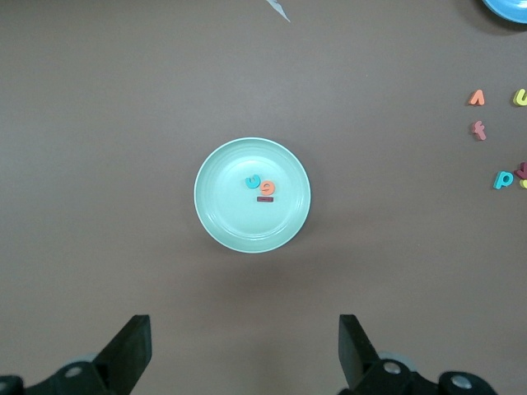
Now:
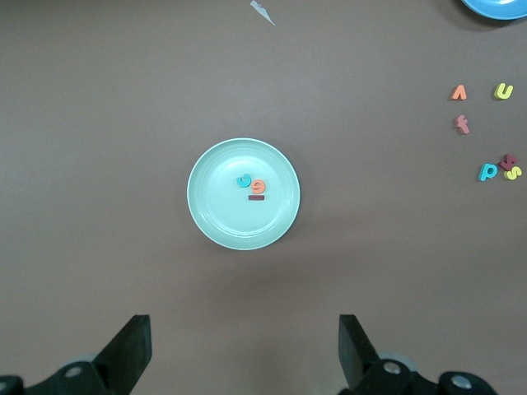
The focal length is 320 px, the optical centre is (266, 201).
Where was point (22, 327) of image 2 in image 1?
[19, 325]
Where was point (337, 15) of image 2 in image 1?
[354, 13]
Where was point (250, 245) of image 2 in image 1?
[258, 248]
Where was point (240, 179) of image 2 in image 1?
[248, 180]
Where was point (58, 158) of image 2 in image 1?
[62, 152]
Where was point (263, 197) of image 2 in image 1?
[272, 199]
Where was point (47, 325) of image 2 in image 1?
[44, 324]
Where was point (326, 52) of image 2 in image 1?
[342, 51]
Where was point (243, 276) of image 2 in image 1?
[248, 280]
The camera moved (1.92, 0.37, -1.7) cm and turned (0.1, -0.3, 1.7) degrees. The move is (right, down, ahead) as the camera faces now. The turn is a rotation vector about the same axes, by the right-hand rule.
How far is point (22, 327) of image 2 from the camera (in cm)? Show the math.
Match in image 1: (19, 325)
Lens distortion: small
Without the rotation = (19, 325) rotated by (-0.1, 0.3, -1.7) degrees = (25, 332)
Shift in y = 332 − 327 = 5 px, too small to triangulate
Estimated depth ≈ 62.6 cm
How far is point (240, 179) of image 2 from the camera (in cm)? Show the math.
Match in image 1: (248, 180)
Lens distortion: small
Without the rotation = (248, 180) rotated by (-0.1, 0.3, -1.7) degrees = (249, 181)
Shift in x = 249 − 240 = 9 px, too small to triangulate
Estimated depth ≈ 56.7 cm
